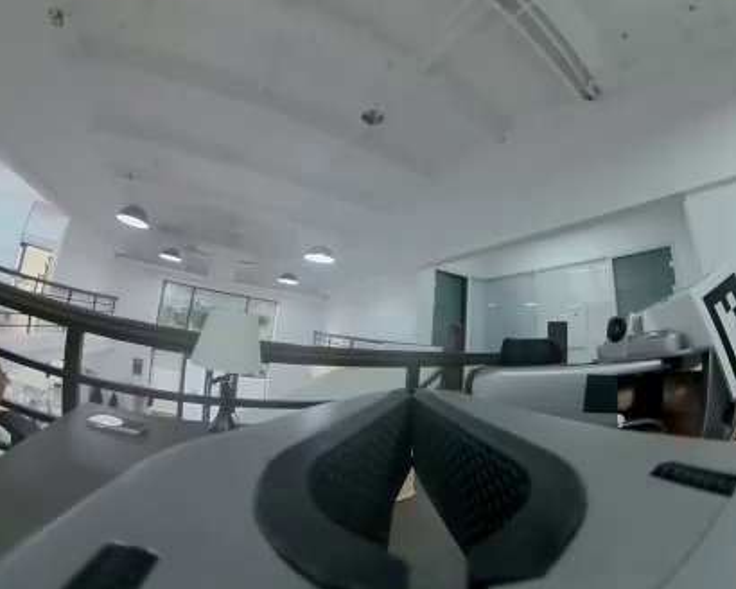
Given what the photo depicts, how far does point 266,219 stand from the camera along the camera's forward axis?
5297mm

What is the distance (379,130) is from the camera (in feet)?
9.99

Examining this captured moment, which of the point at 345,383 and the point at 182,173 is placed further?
the point at 182,173

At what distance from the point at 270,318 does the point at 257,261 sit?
57.03 inches

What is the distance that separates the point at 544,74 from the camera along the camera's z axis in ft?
5.68

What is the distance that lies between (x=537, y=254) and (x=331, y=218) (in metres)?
3.69

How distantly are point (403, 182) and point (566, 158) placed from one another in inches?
95.39

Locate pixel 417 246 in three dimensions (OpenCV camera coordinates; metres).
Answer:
(0.716, -0.696, 3.877)

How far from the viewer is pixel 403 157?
11.250 feet

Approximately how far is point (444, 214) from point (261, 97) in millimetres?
2745

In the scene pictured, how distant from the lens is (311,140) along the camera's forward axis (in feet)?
10.88

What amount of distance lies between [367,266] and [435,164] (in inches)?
90.49

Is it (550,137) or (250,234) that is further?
(250,234)

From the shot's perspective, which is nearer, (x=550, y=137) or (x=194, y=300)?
(x=550, y=137)

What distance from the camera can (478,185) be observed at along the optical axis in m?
2.96

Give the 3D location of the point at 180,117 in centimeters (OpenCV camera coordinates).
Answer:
(-261.9, -225.5, 290.1)

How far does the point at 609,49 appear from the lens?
1.15m

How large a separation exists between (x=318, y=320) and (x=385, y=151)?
4.59 metres

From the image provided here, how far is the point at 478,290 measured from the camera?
4.72 meters

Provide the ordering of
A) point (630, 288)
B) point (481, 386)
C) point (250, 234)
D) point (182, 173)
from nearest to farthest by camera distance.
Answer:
point (481, 386)
point (630, 288)
point (182, 173)
point (250, 234)

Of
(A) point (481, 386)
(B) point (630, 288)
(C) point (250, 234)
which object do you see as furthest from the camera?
(C) point (250, 234)

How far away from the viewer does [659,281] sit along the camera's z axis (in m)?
2.29

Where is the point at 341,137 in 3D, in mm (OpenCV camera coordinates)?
(-383, -1988, 3134)
